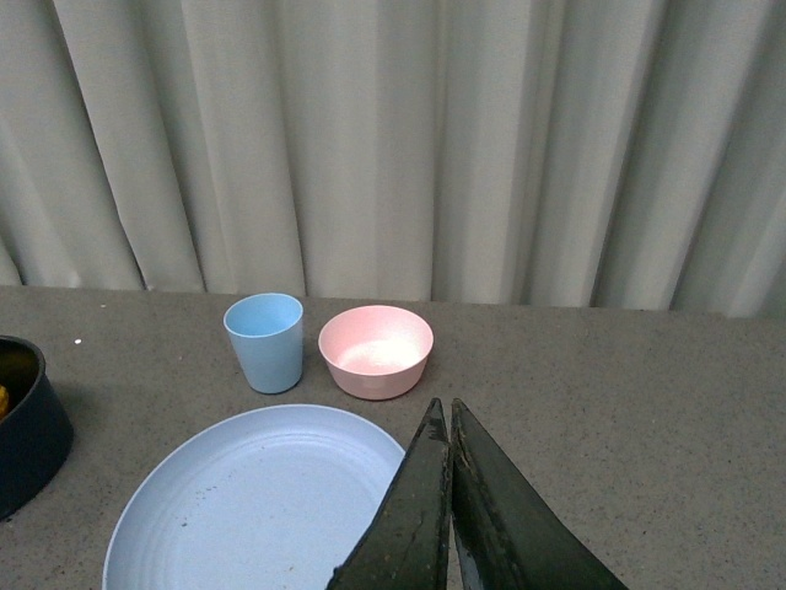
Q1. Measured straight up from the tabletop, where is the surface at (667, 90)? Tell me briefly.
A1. Its height is 10.3 inches.

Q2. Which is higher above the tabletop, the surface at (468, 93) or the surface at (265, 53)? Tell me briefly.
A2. It's the surface at (265, 53).

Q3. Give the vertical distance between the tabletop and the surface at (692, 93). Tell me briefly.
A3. It's 10.3 inches up.

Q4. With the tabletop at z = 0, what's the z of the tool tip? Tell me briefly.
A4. The drop is 10.9 inches.

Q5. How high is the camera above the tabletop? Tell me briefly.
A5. The camera is at 13.8 inches.

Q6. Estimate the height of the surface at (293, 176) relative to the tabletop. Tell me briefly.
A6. It's 6.4 inches up.

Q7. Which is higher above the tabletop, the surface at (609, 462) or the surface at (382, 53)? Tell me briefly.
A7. The surface at (382, 53) is higher.

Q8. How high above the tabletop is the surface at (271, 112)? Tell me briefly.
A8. It's 9.6 inches up.

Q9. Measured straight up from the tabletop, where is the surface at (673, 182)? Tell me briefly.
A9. Its height is 6.5 inches.

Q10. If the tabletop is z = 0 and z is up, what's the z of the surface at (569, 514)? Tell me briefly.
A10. It's 0.0 inches up.

